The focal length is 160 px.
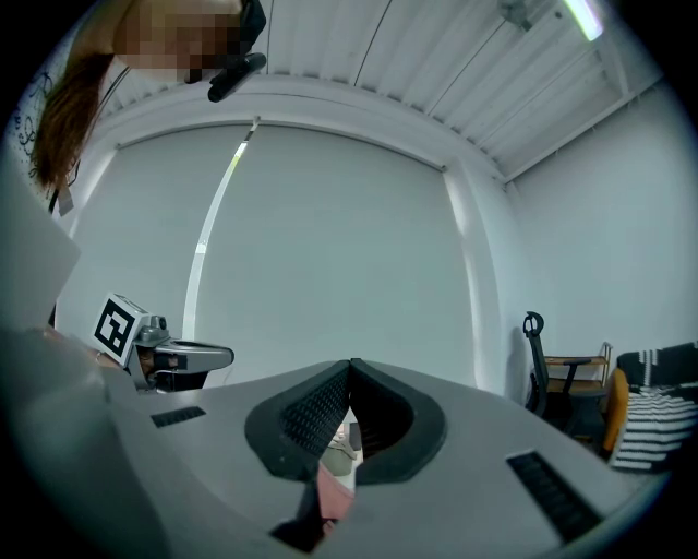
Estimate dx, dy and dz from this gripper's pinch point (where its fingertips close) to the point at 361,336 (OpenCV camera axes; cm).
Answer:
(6.1, 24.8, 70.2)

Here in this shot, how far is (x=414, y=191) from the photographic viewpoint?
1164mm

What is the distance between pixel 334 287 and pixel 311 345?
302mm

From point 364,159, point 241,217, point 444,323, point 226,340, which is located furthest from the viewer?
point 364,159

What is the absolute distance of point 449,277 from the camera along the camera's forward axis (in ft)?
3.503

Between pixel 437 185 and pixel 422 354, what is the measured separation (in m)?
1.416

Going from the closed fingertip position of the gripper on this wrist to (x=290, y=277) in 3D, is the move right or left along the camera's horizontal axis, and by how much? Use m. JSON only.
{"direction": "left", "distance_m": 0.285}

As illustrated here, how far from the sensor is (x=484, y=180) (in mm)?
1294

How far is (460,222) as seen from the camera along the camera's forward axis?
4.014ft

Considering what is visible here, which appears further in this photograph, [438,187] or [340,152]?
[438,187]

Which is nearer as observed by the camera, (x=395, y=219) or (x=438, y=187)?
(x=395, y=219)

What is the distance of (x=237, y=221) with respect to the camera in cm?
74.5

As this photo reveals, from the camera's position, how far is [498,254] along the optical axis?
3.350ft

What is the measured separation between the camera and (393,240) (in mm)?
991

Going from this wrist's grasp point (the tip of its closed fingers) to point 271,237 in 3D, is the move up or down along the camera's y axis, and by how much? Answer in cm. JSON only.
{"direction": "up", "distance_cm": 25.9}

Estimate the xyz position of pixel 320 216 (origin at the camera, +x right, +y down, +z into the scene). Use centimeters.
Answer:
(-17.3, -34.1, 88.2)

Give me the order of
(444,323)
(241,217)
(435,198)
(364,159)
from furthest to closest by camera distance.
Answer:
(435,198), (364,159), (444,323), (241,217)

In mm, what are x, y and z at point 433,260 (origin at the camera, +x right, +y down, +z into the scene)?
(565, -118, 1055)

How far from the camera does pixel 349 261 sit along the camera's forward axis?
87.6cm

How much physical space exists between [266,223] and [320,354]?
2.354 ft

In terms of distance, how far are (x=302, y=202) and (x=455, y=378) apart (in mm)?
1478

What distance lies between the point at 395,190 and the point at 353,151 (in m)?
0.452

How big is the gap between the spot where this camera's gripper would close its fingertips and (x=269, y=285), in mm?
733

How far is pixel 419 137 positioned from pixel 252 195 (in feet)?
4.686

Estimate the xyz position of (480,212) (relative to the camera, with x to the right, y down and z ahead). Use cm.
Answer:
(103.4, -52.2, 106.6)

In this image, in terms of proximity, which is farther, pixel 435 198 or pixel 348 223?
pixel 435 198

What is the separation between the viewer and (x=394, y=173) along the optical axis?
45.21 inches
